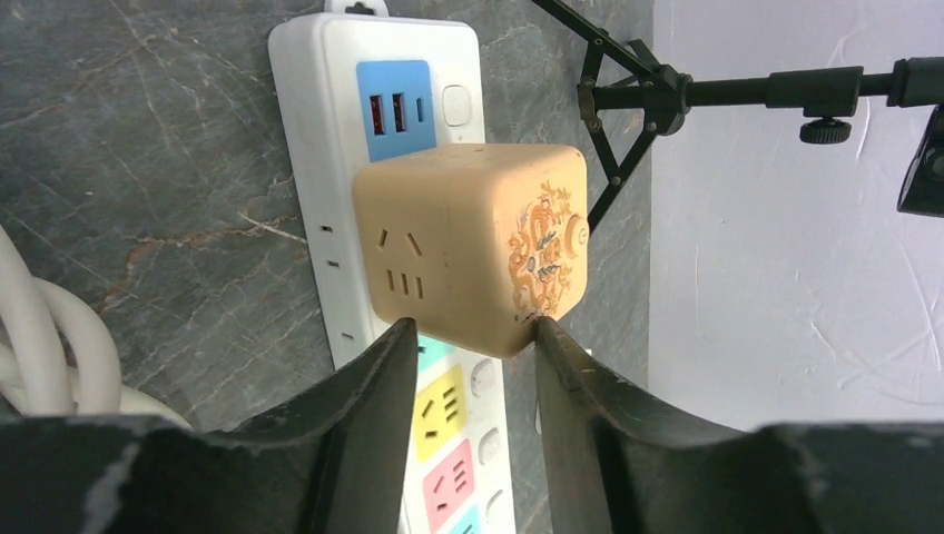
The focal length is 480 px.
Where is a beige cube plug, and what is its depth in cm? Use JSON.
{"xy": [473, 228], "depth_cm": 12.4}
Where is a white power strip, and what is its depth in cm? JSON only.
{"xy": [325, 43], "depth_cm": 14.1}
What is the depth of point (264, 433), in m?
0.066
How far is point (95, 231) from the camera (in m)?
0.128
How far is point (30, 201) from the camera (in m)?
0.117
